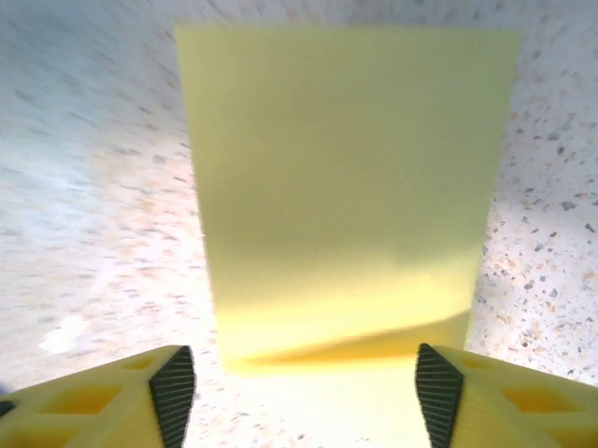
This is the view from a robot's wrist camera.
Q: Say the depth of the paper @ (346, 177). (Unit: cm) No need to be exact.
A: 13
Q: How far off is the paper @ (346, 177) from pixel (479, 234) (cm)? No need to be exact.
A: 6
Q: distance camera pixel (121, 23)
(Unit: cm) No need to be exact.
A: 15
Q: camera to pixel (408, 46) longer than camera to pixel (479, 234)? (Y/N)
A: N
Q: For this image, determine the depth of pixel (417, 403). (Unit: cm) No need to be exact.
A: 17
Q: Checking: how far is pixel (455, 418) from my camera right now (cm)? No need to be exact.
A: 7
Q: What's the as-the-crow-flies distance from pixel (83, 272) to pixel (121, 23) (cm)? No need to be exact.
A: 13
